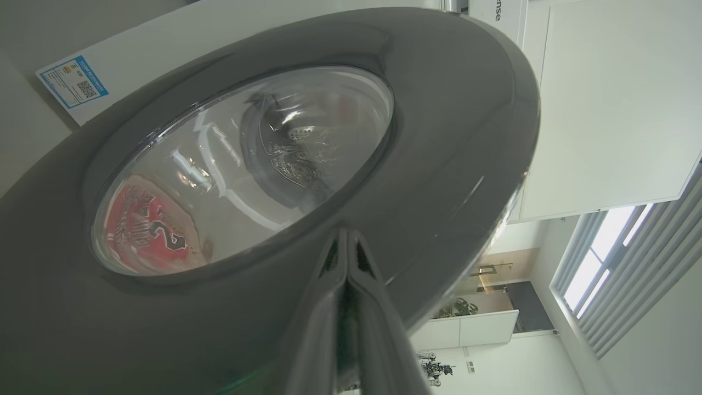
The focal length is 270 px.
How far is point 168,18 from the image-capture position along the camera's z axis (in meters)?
0.360

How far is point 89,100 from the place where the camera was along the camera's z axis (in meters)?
0.419

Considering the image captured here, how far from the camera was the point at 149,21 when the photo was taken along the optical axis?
1.183 ft

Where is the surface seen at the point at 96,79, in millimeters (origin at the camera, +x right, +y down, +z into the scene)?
(-396, -174, 400)

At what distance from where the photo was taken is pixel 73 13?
1.212 feet

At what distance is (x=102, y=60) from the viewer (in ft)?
1.257

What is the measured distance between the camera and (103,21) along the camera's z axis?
1.196 feet

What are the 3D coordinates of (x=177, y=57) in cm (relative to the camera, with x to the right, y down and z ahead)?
(-25.5, -19.7, 38.6)

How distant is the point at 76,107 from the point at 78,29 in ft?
0.413

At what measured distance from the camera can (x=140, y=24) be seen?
0.364 meters

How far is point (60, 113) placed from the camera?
43.0 cm

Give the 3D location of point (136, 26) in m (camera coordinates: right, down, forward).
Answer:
(-0.307, -0.237, 0.368)

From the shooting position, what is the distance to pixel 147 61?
0.389m
